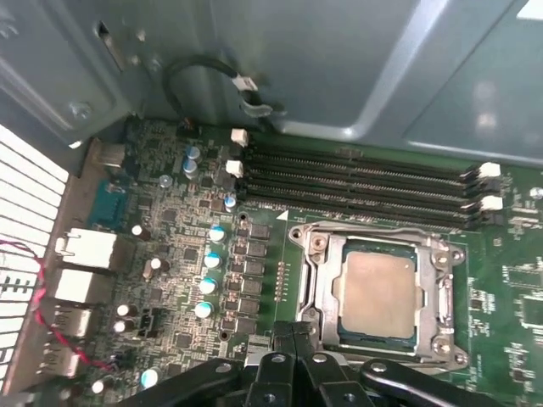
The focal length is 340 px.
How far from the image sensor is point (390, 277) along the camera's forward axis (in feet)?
0.60

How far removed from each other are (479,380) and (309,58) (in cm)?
18.7

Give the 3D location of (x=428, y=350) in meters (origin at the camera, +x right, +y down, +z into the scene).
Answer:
(0.083, 0.075, 0.174)

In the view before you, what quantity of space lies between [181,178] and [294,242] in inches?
3.07

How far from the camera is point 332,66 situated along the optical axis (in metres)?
0.16

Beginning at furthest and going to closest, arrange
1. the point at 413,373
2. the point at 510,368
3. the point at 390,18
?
the point at 510,368
the point at 390,18
the point at 413,373

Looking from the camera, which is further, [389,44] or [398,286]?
[398,286]

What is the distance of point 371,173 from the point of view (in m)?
0.21

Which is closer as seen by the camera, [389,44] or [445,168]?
[389,44]

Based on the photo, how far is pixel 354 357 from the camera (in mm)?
172

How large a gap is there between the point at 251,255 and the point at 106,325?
0.278 feet

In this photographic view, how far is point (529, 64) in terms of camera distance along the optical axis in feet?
0.45

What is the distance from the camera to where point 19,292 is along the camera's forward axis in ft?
0.46

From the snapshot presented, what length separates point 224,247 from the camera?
19.2cm

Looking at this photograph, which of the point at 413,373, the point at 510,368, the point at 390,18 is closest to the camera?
the point at 413,373

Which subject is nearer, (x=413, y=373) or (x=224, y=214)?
(x=413, y=373)

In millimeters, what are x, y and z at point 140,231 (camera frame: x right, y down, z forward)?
(-70, 13, 181)

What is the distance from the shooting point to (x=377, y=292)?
7.08 inches

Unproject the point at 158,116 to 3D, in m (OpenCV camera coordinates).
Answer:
(-0.069, -0.057, 0.210)

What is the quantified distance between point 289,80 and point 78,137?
10.6 cm

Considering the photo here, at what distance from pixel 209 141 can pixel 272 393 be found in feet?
0.52

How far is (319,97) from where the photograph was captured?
0.18 m

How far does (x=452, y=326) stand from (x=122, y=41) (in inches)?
8.30
